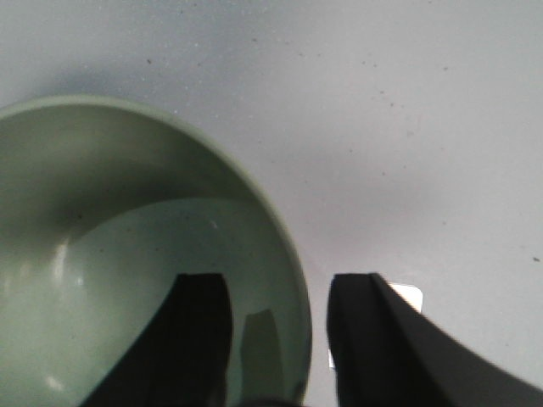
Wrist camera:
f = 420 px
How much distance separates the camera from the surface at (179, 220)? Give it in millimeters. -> I'd estimate 177 millimeters.
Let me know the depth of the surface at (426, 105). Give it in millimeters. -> It's about 175 millimeters away.
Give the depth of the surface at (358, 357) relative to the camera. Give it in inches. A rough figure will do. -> It's roughly 3 inches from the lens.
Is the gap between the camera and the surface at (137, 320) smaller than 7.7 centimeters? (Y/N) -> N
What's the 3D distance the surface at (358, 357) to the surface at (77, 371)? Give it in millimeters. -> Estimated: 135 millimeters.
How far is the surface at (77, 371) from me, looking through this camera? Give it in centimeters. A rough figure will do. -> 17 centimeters from the camera.
